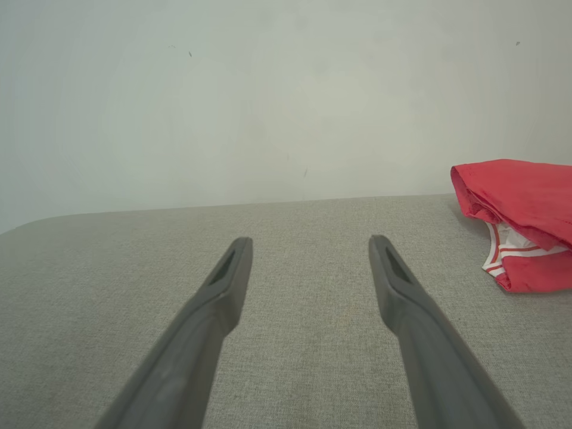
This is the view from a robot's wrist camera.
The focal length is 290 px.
In this picture, how far from the camera is the point at <216, 208>?
19.4 inches
distance from camera to the point at <215, 127>?
25.0 inches
Now determine: the point at <262, 182> or the point at <414, 322>, which is farther from the camera?
the point at <262, 182>
